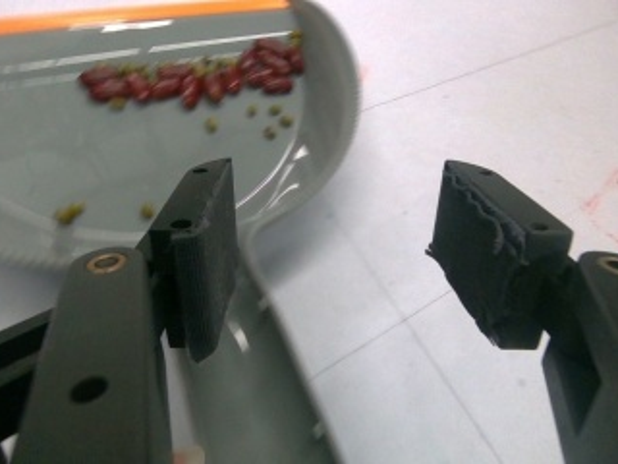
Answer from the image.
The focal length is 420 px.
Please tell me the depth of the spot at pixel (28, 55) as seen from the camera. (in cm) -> approx. 18 centimetres
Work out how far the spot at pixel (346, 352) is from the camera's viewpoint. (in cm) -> approx. 14 centimetres
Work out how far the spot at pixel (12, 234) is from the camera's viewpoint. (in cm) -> approx. 14 centimetres
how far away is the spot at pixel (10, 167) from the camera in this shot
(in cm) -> approx. 15 centimetres
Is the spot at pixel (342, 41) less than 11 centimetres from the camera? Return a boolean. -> false
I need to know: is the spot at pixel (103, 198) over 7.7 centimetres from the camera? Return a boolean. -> true
